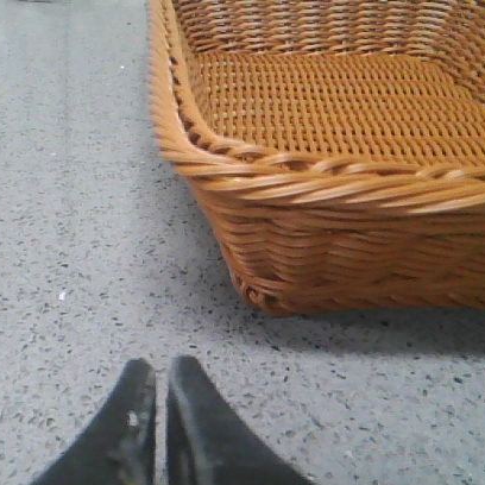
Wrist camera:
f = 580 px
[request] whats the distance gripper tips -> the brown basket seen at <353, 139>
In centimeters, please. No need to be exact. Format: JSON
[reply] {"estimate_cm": 24}
